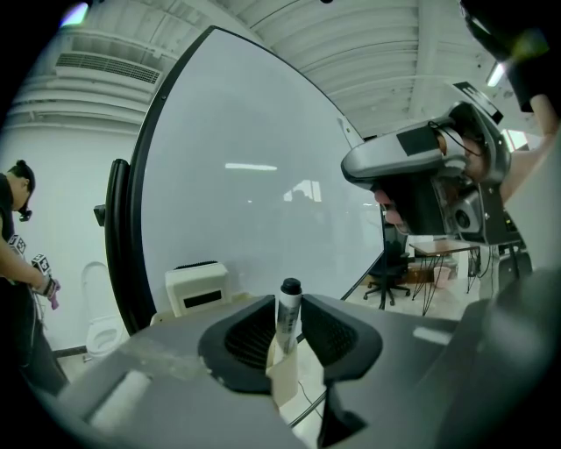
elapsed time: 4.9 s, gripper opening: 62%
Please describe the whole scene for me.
A large whiteboard with a dark frame dominates a white-walled room with exposed pipes on the ceiling. A person in dark clothes stands at the left, and a hand holds a bulky grey and black device at the right. In front, dark gripper jaws surround a marker with a black cap, while an office chair and a table sit in the background.
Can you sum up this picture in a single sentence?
A fisheye view from a gripper shows a marker between its dark jaws, with a big whiteboard and people using handheld devices in a bright indoor room.
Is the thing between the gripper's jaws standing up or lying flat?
Standing upright
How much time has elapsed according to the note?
4.9 s
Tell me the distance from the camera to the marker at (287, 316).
The marker at (287, 316) has a depth from the camera of 9.8cm.
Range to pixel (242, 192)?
The camera is separated from pixel (242, 192) by 18.4cm.
